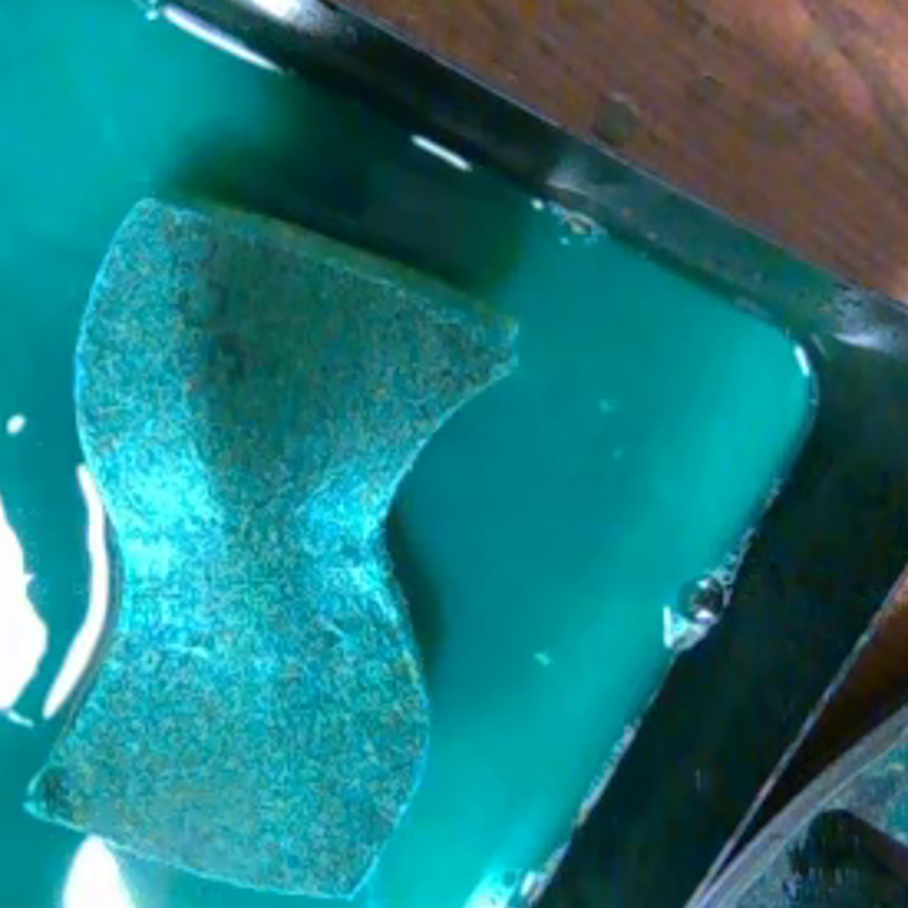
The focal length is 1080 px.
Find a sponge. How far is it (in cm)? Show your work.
Pixel: (262, 536)
Opposite edges: (175, 865), (321, 238)
Size in the image = sqrt((321 - 175)^2 + (865 - 238)^2) = 644 px
True size: about 11.5 cm
Distance from the camera = focal length * true size / size in the image = 1080 * 11.5 / 644 = 19.3 cm
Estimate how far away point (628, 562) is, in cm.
21.6
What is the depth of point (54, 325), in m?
0.20
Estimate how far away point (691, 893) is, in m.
0.19
